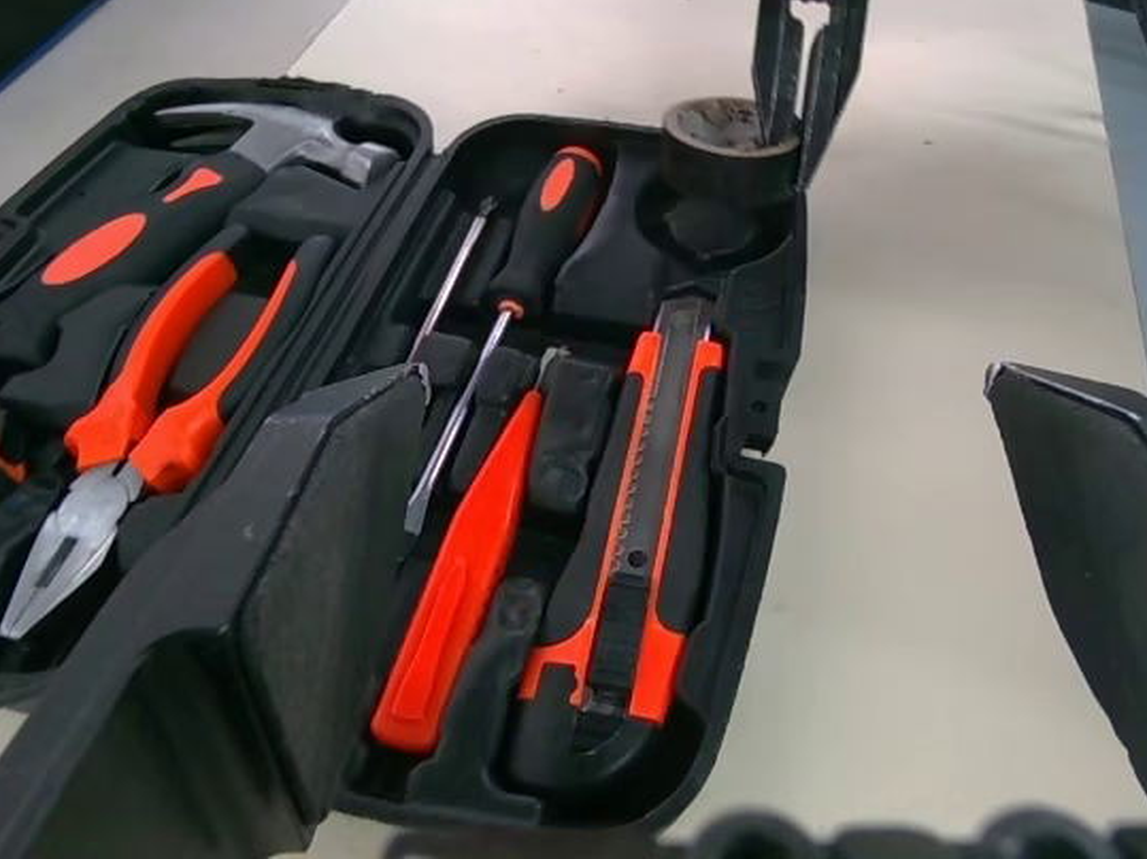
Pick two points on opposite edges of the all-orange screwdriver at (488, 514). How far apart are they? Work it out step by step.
Actual size ≈ 12.2 cm
Opposite edges: (400, 746), (552, 349)
Size in the image = √((552 − 400)² + (746 − 349)²) = 425 px
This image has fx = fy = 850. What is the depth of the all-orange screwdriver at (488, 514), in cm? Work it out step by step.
Distance from the camera = focal length × actual size ÷ size in the image = 850 × 12.2 ÷ 425 = 24.4 cm
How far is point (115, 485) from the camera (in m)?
0.237
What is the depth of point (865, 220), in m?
0.333
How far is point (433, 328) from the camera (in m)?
0.281
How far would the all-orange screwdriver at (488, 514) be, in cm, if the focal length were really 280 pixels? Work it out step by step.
Distance from the camera = focal length × actual size ÷ size in the image = 280 × 12.2 ÷ 425 = 8.0 cm
